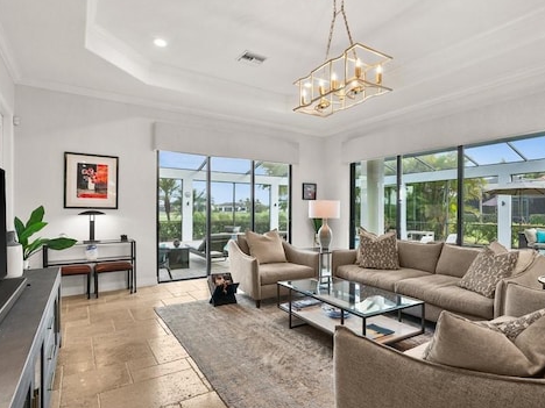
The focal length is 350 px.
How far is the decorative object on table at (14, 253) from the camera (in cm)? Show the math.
Edges: (14, 230), (15, 277)
Physical span ≈ 33.6 cm
Span in the image = sqrt((15 - 14)^2 + (277 - 230)^2) = 47 px
Depth = focal length * physical span / span in the image = 350 * 33.6 / 47 = 250.2 cm
